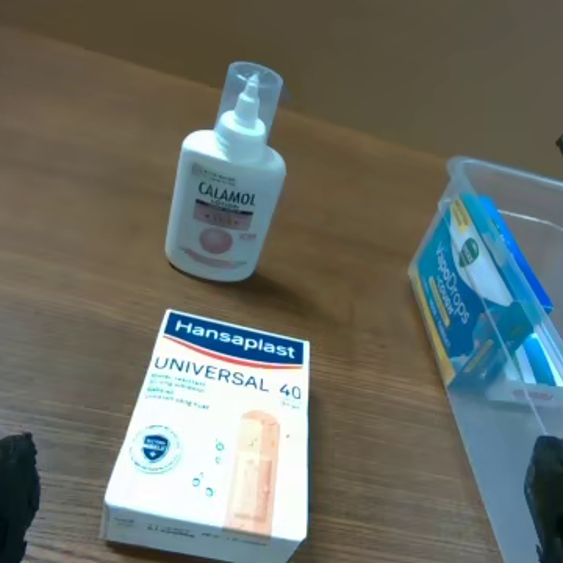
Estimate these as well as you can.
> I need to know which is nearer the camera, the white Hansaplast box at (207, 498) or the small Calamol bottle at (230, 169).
The white Hansaplast box
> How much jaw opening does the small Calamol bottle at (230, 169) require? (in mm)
60 mm
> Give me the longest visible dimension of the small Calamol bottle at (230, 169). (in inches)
5.4 in
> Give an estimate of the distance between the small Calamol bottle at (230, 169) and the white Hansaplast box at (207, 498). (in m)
0.172 m
